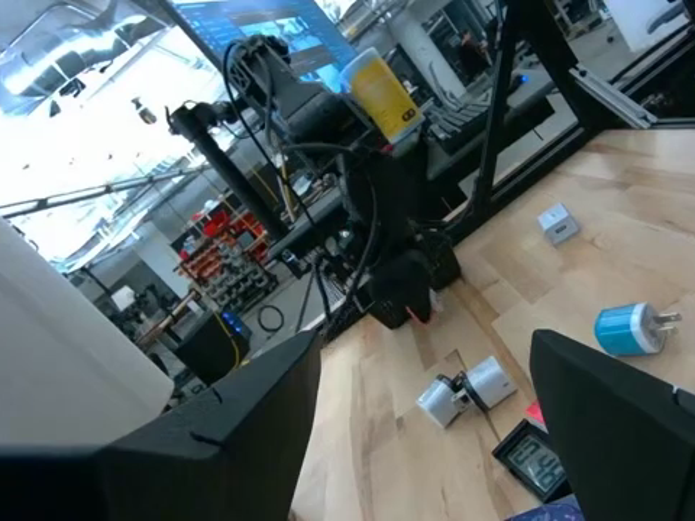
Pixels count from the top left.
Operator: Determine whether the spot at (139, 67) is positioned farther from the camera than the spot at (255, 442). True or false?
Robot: True
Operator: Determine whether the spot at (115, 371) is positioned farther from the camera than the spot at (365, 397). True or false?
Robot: False
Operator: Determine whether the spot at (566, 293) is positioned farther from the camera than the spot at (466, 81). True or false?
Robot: False
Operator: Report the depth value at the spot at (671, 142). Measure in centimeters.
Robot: The z-distance from the camera to the spot at (671, 142) is 51.4 cm.
